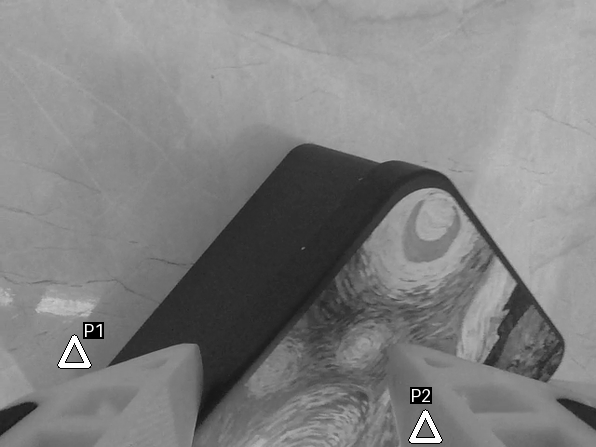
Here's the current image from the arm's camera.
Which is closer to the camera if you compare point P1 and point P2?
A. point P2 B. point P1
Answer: A
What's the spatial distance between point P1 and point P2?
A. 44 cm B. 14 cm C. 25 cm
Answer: B
